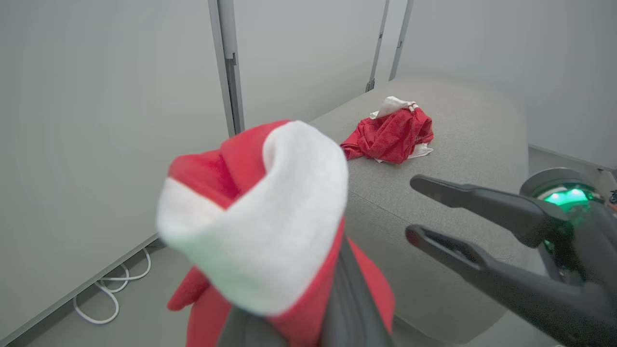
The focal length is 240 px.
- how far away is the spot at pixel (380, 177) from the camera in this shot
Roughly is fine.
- 46 cm
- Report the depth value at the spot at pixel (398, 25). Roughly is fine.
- 132 cm
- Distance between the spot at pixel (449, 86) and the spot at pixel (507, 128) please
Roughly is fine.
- 33 cm
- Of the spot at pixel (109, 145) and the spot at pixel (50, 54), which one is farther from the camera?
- the spot at pixel (109, 145)
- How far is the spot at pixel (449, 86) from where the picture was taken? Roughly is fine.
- 92 cm
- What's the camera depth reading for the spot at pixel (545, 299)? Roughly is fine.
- 8 cm
